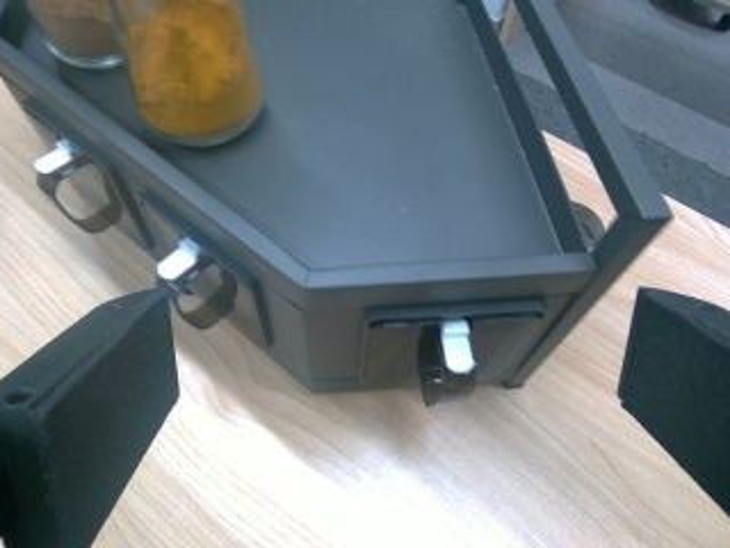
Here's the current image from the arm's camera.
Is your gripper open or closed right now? My gripper is open.
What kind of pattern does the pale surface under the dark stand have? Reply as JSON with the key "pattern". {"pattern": "wood grain"}
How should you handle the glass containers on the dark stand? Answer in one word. Gently
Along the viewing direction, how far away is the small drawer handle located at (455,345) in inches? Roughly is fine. roughly 8 in
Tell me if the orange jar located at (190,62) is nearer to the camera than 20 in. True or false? true
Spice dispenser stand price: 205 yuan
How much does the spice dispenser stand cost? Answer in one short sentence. The spice dispenser stand costs 205 yuan.
